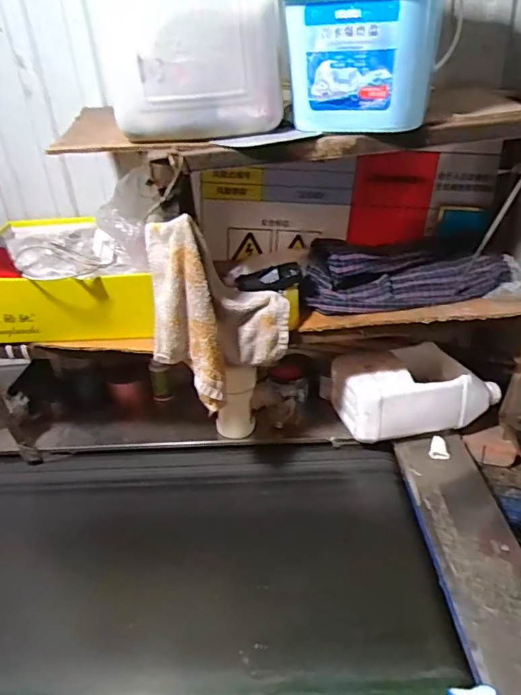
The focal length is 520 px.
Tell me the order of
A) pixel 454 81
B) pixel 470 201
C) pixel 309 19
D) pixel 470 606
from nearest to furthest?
pixel 309 19 → pixel 470 606 → pixel 454 81 → pixel 470 201

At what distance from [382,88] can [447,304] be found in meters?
0.378

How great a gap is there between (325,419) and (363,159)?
0.506 m

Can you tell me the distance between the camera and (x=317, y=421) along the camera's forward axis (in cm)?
103.0

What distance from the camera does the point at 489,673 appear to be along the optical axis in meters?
0.606

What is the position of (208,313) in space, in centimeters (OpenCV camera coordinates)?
(-7.4, -4.8, 73.6)

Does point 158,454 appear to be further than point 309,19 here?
Yes

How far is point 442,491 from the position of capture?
2.826ft

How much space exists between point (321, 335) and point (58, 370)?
1.858 ft

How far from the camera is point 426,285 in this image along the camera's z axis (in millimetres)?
902

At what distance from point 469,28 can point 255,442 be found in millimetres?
824

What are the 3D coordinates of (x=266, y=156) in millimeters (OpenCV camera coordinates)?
(8, -265, 717)

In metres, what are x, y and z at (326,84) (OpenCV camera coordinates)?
(0.085, -0.336, 0.661)

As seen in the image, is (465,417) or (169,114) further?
(465,417)

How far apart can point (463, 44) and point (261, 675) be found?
3.310 feet

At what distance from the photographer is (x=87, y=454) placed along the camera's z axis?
996mm

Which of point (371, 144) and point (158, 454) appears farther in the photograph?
point (158, 454)

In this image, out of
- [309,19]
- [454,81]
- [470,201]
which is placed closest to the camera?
[309,19]

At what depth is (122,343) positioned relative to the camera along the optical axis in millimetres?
876

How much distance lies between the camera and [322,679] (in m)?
0.623

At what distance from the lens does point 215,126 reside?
0.703 metres

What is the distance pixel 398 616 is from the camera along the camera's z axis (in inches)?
27.00

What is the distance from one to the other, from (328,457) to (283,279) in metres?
0.358
